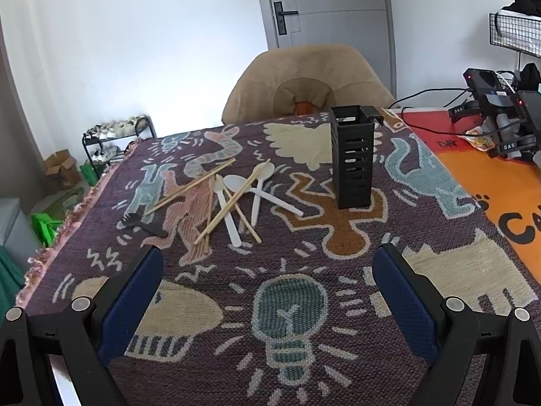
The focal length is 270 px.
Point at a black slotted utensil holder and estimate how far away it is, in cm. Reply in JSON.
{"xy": [352, 157], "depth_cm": 32.6}
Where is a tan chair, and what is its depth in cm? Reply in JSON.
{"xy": [307, 79], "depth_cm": 84.8}
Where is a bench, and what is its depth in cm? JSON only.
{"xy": [481, 276], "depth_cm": 21.4}
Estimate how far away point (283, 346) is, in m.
0.213
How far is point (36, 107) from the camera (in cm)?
197.1
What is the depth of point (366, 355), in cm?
18.8
